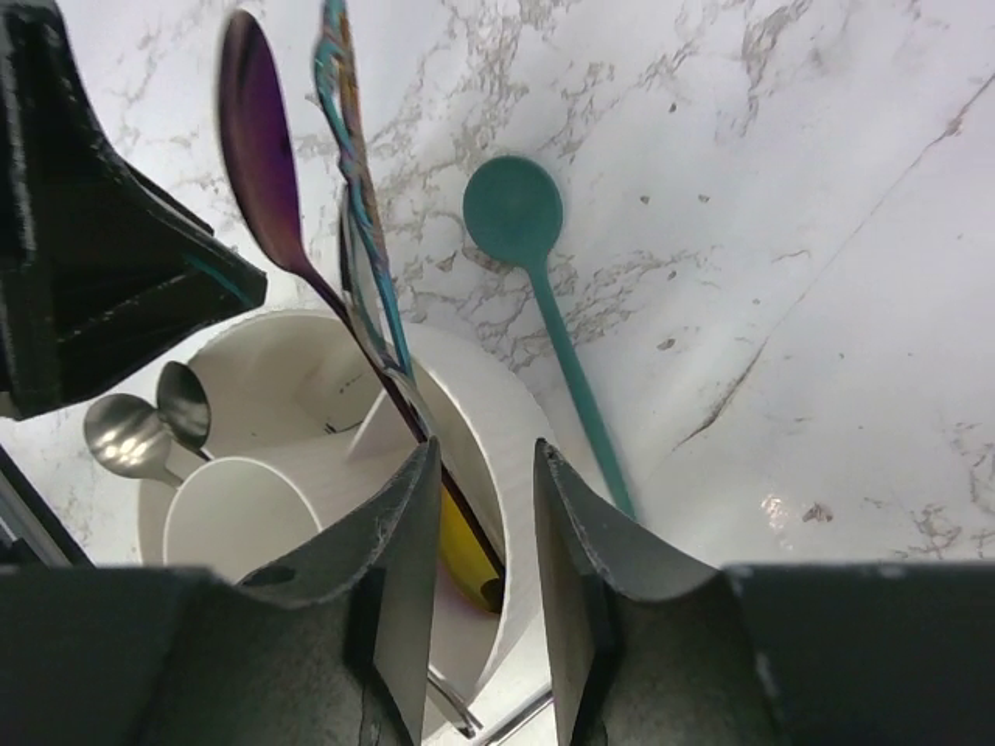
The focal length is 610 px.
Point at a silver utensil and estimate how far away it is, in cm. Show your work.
Position in the image: (129, 442)
Edges: (127, 476), (143, 400)
Size in pixels = √((143 − 127)² + (476 − 400)²) = 78 px
Real size ≈ 2.6 cm
Depth = focal length × real size ÷ size in pixels = 610 × 2.6 ÷ 78 = 20.3 cm
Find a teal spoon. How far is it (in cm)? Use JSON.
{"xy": [513, 209], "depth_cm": 25.5}
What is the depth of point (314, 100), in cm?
30.6
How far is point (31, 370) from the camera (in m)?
0.146
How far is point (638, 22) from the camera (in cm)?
24.7
